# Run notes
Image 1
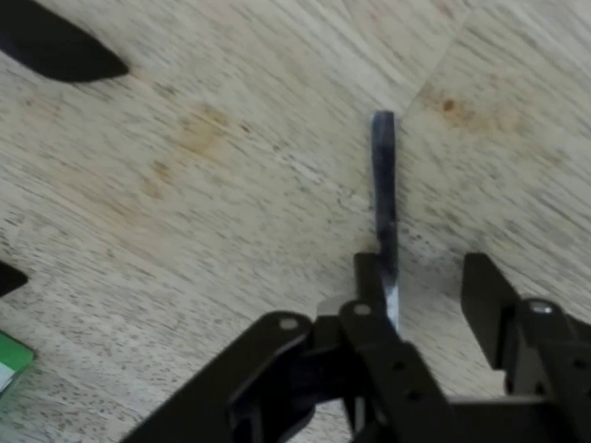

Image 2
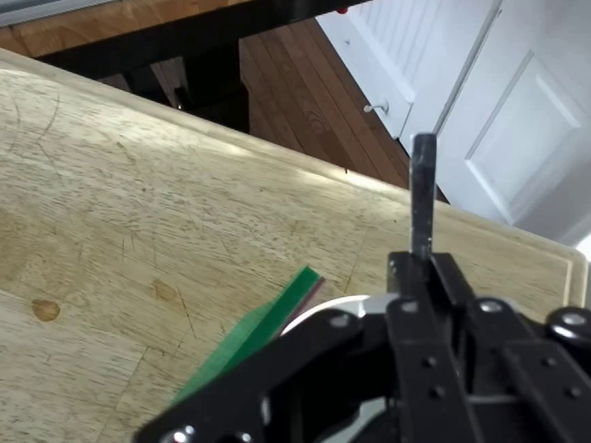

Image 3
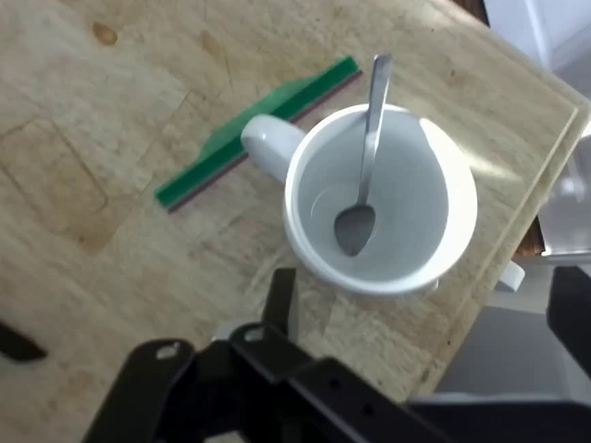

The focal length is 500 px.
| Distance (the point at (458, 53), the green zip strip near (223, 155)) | 18.8 centimetres |
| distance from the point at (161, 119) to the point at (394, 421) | 29.6 centimetres |
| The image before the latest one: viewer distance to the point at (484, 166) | 124.2 centimetres |
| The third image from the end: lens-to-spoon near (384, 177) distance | 15.1 centimetres |
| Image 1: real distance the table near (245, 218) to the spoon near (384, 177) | 4.7 centimetres |
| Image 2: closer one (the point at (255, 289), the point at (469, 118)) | the point at (255, 289) |
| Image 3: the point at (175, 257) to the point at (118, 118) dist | 9.8 centimetres |
